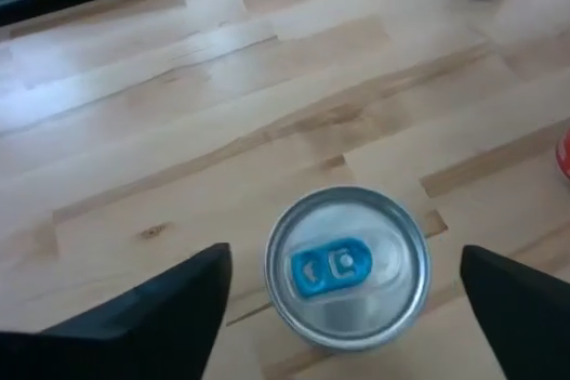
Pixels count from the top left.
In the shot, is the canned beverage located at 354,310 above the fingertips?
no
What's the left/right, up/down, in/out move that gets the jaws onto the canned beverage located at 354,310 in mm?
7 to the right / 48 down / 37 forward
